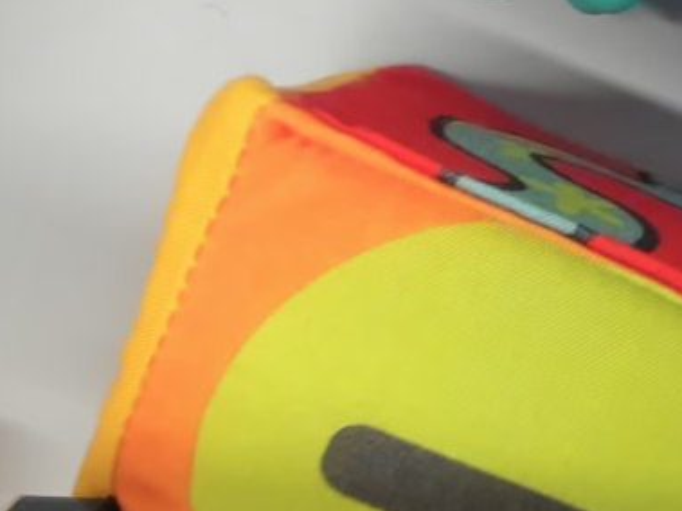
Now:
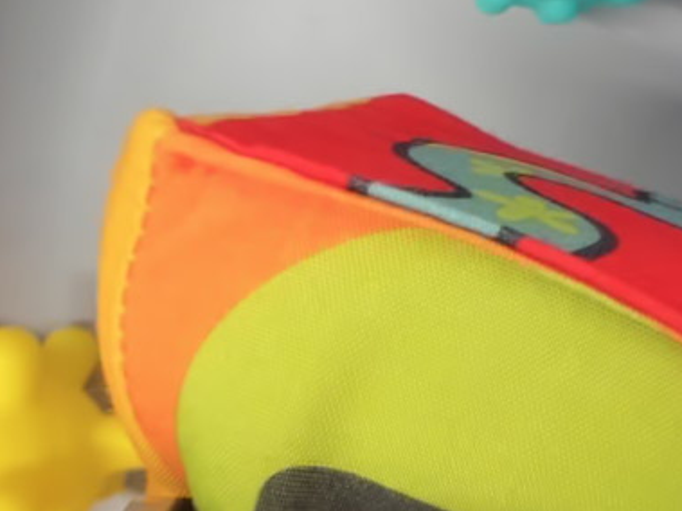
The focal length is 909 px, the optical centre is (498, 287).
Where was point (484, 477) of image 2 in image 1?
moved
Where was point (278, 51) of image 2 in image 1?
[160, 58]
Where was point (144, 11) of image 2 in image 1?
out of view
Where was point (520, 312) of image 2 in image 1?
moved
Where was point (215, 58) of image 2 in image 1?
[63, 69]
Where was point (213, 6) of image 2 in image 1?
out of view
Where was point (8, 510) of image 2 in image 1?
out of view
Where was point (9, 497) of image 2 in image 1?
out of view
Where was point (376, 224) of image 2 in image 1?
moved
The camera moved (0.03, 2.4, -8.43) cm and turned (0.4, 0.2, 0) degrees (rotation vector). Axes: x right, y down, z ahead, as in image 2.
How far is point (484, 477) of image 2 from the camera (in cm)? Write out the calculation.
Same point in image 1: it moved, so can't triangulate
Estimated depth ≈ 8.7 cm
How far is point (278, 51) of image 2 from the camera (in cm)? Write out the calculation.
Same point in image 1: (160, 58)
Lens distortion: small
With the camera's turn undone = (160, 58) rotated by (-0.4, -0.2, 0) degrees = (157, 64)
Disparity in x = 157 - 278 = -121 px
Pixels from centre = 157 - 498 = -341 px
Depth = (focal length · move right - pixels from centre · move ahead) / disparity = (909 · 0.03 - (-341) · (-8.43)) / (-121) = (27.27 - 2874.63) / (-121) = -2847.36 / (-121) = 23.5 cm
